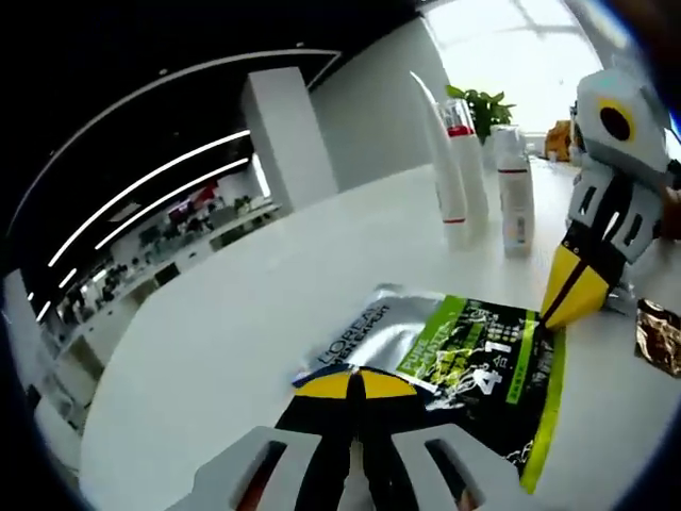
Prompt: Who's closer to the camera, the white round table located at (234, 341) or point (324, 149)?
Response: the white round table located at (234, 341)

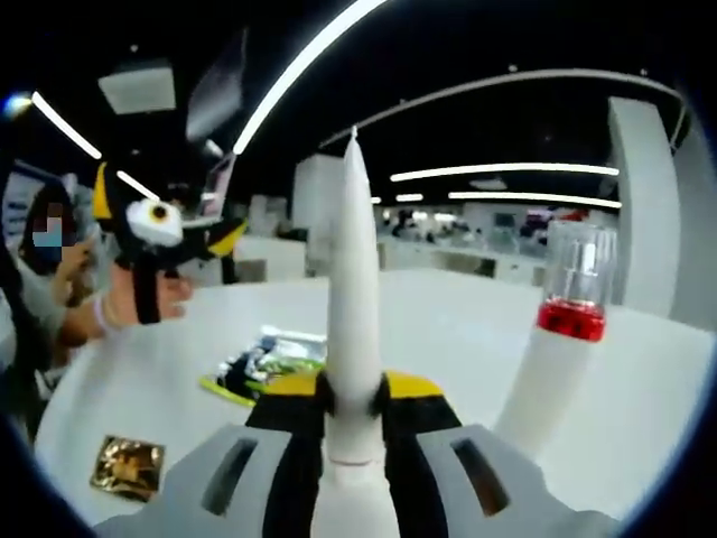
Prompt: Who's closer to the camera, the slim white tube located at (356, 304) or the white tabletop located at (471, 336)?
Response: the slim white tube

